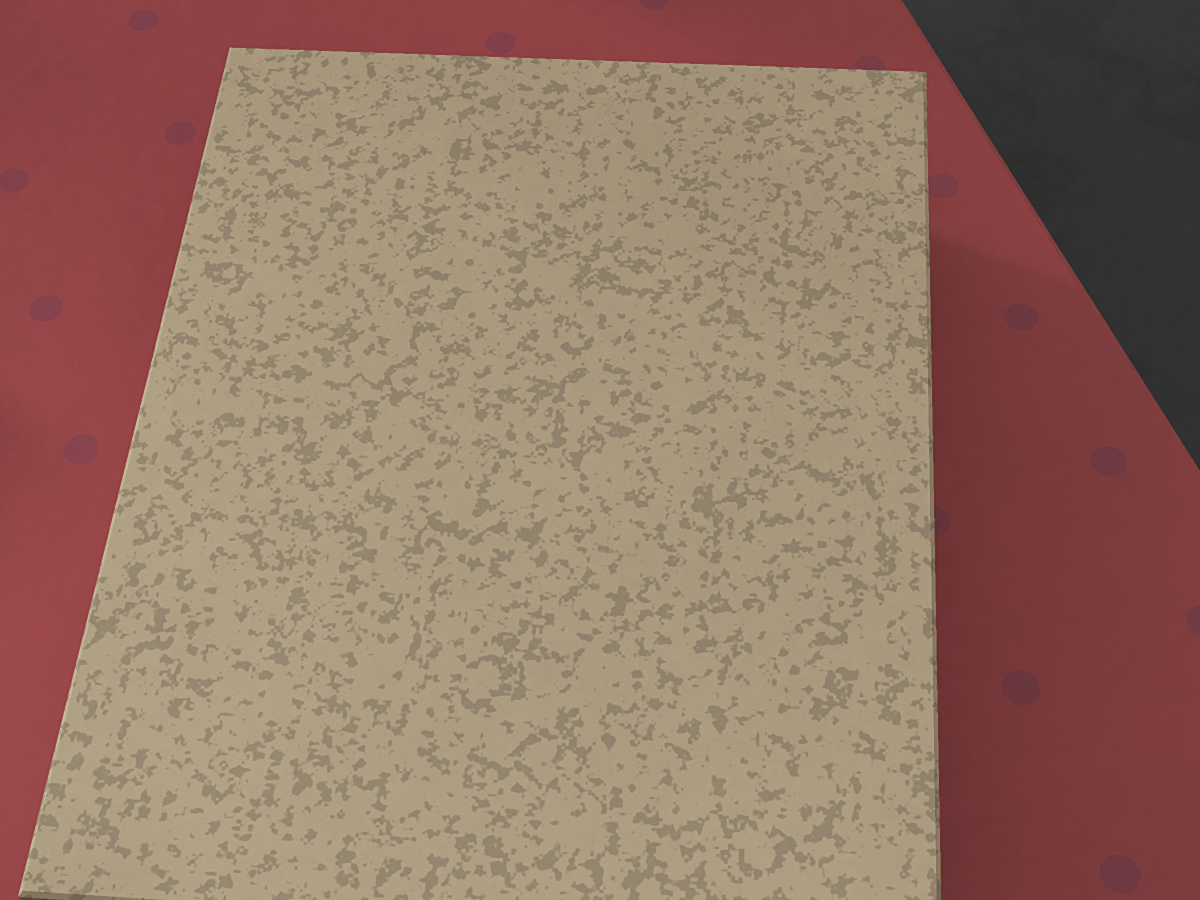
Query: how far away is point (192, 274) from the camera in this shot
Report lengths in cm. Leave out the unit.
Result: 38
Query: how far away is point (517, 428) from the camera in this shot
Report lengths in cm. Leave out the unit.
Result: 35
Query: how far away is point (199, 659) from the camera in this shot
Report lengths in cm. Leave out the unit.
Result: 33
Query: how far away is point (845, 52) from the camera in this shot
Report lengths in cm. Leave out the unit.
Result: 47
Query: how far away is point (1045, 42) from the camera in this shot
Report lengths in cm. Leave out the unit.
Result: 130
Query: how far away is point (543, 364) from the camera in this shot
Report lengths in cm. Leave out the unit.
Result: 36
